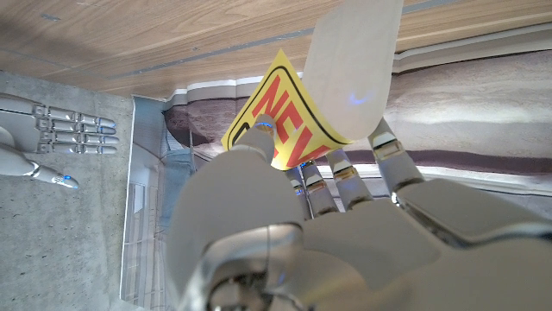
- Need depth of pixel (475, 107) from the camera. I need it in centimetres. Round it. Digits only.
= 36
- Range to pixel (178, 116)? I need it in centimetres. Round it. Digits only.
= 76
- Of pixel (59, 89) and pixel (149, 245), is the latter farther from the camera? True or false?
= true
- Would you say pixel (119, 186) lies more than 140 centimeters from where the camera is? True or false?
= false
- Would pixel (237, 71) be farther from the viewpoint than pixel (125, 241)? True or false?
= false
